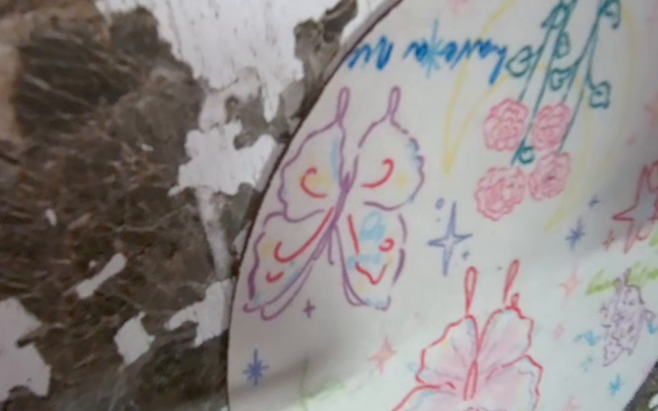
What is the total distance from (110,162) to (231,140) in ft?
0.078

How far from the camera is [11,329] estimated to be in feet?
0.241

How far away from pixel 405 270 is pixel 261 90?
59 millimetres

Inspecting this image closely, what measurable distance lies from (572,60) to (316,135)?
0.070 m

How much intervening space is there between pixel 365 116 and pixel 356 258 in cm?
3.2

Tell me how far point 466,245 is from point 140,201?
8.6 centimetres

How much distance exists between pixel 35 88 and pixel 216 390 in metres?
0.074

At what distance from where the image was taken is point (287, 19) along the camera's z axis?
0.277 feet

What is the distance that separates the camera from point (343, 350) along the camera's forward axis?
0.115 metres

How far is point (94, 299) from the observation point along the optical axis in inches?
3.15

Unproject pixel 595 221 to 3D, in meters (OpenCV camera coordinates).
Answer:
(0.076, 0.005, 0.147)

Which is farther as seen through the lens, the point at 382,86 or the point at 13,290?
the point at 382,86

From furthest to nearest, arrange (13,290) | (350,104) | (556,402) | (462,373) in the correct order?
(556,402)
(462,373)
(350,104)
(13,290)

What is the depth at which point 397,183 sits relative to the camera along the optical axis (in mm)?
108

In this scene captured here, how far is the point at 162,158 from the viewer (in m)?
0.080

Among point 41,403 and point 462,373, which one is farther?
point 462,373

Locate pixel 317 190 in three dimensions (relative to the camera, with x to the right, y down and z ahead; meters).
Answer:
(-0.003, -0.003, 0.098)

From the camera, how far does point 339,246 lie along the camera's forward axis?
105 millimetres

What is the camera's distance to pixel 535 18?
0.372 feet

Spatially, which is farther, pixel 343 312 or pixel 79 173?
pixel 343 312

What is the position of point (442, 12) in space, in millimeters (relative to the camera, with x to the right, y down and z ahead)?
(23, -38, 101)

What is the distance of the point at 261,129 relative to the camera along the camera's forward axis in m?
0.088

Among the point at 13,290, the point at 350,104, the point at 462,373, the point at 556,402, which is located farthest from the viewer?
the point at 556,402
